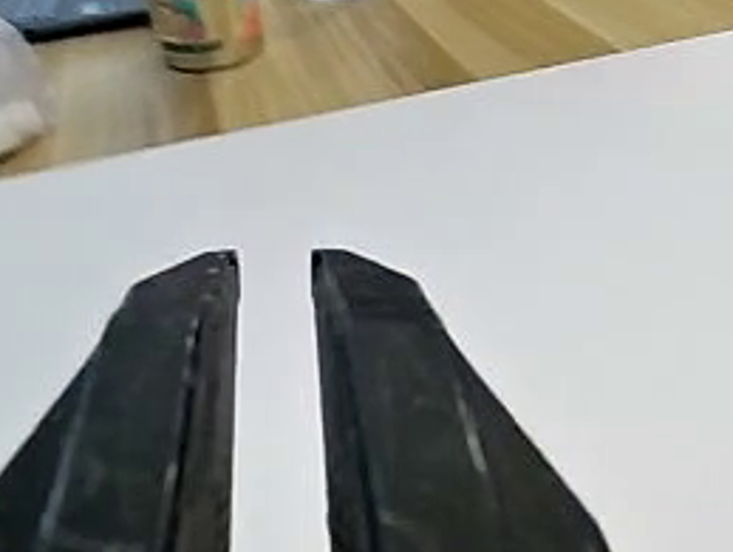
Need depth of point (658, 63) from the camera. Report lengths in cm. I'd estimate 41.9 centimeters.
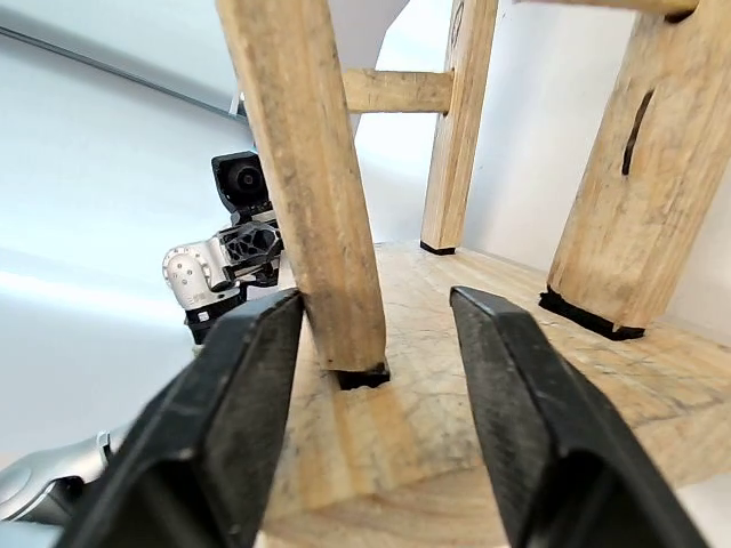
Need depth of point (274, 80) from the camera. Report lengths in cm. I'd estimate 7.9 centimeters.
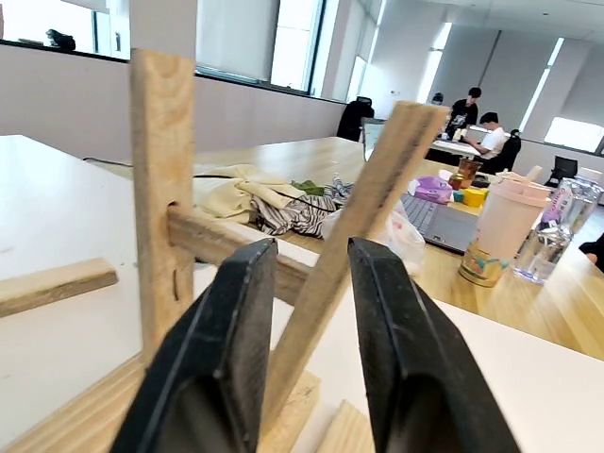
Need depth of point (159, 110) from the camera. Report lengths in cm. I'd estimate 17.1 centimeters.
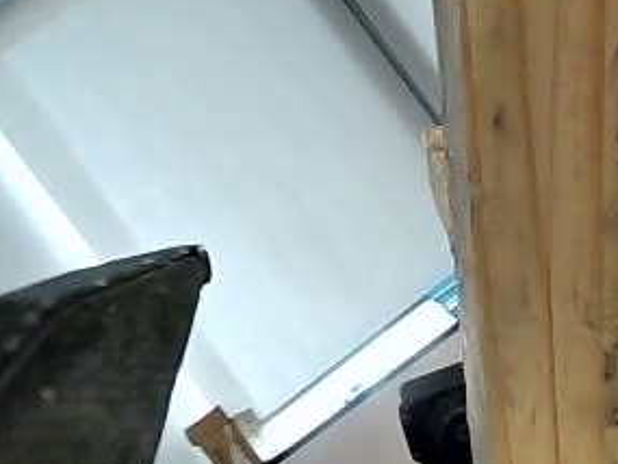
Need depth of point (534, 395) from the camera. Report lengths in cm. I'd estimate 9.0 centimeters.
